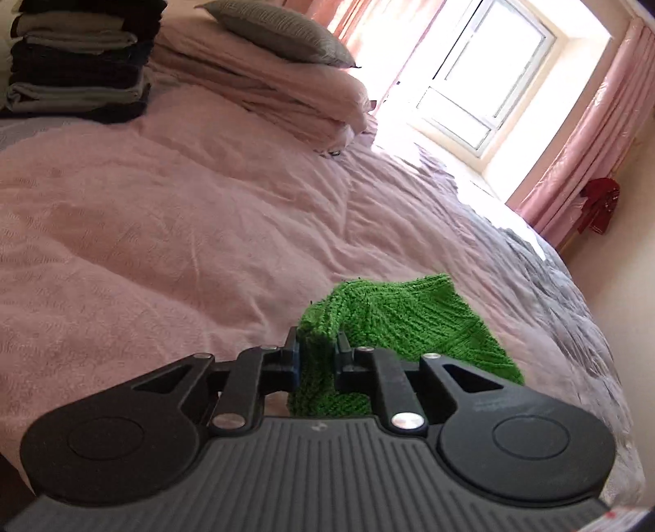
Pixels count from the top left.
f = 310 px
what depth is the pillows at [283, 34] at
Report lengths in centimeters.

61.8 centimeters.

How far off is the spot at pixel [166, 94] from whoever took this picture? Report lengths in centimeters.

56.3 centimeters.

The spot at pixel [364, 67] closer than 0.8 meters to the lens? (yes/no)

No.

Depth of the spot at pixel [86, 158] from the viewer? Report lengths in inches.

12.1 inches.

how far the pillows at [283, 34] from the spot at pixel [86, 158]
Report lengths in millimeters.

578 millimeters.

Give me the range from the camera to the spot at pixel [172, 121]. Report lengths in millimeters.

495 millimeters.

